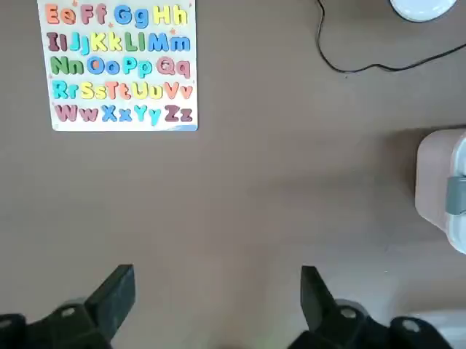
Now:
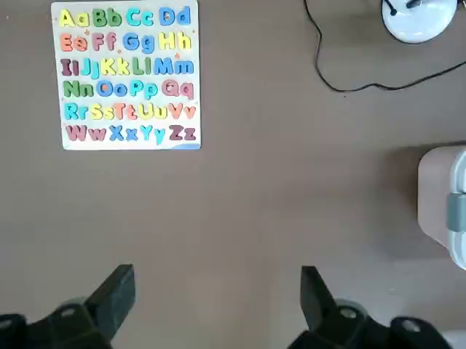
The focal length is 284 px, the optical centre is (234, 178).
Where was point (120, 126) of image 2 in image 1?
[113, 106]
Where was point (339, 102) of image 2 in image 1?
[340, 84]
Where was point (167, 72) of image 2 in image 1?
[162, 49]
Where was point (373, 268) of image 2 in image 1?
[370, 252]
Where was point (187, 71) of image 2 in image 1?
[183, 48]
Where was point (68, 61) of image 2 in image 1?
[55, 35]
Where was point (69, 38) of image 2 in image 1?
[55, 10]
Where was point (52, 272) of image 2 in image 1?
[44, 257]
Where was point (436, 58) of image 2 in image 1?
[440, 38]
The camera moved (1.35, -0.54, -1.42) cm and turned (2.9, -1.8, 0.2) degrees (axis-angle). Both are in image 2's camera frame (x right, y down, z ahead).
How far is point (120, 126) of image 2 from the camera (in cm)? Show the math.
In image 1: (113, 106)
Lens distortion: small
Without the rotation = (113, 106) rotated by (-2.9, 1.8, -0.2) degrees = (124, 122)
Disparity in x = 124 − 120 = 4 px, too small to triangulate
Depth ≈ 60.2 cm
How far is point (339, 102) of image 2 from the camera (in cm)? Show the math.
In image 1: (340, 84)
Lens distortion: small
Without the rotation = (340, 84) rotated by (-2.9, 1.8, -0.2) degrees = (348, 98)
Disparity in x = 348 − 339 = 9 px, too small to triangulate
Depth ≈ 58.6 cm
